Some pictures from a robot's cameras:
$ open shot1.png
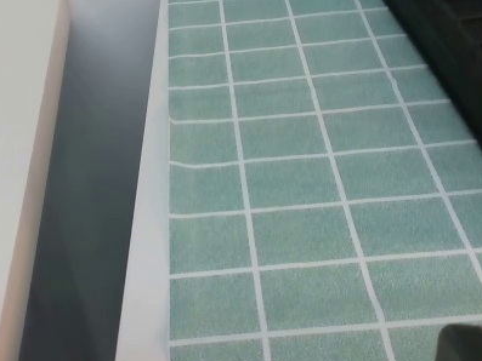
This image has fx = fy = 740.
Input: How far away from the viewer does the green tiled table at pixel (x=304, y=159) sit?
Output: 42.9 cm
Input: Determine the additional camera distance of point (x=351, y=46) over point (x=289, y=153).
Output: 9.7 cm
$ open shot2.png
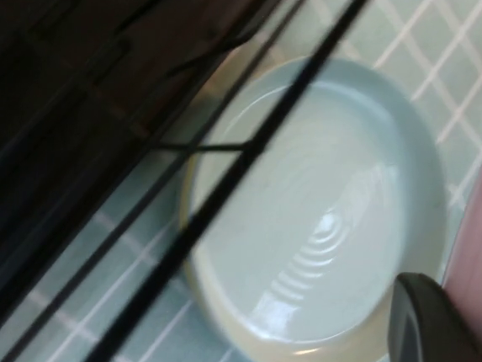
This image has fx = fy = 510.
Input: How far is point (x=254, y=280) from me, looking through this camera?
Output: 28.5 cm
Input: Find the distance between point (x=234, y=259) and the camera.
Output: 27.8 cm
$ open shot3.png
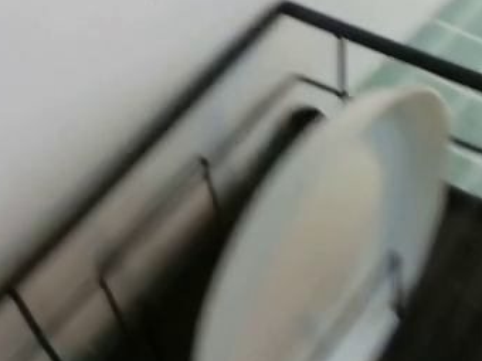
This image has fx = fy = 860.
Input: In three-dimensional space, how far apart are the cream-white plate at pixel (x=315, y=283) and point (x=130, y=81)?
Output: 13.5 cm
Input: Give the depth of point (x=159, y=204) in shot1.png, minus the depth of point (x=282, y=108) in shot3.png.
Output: -14.1 cm
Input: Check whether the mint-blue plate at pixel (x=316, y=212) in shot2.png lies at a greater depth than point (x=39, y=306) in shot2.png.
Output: yes
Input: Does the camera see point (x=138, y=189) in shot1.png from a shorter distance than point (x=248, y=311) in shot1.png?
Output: no
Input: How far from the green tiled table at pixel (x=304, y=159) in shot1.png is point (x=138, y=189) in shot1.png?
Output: 9.8 cm
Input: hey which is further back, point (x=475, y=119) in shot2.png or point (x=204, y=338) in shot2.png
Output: point (x=475, y=119) in shot2.png
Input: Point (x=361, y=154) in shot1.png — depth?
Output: 43.0 cm
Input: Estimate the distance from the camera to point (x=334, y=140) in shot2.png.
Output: 31.4 cm
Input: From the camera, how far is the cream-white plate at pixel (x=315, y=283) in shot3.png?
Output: 40.6 cm
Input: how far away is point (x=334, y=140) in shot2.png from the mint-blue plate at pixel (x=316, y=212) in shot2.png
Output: 4.6 cm
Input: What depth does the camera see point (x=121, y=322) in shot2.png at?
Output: 26.7 cm
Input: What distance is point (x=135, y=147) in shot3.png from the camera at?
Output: 45.6 cm
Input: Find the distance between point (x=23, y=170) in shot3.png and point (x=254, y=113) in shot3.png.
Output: 17.6 cm
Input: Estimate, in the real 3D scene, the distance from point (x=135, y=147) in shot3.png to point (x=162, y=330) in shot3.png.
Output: 12.1 cm
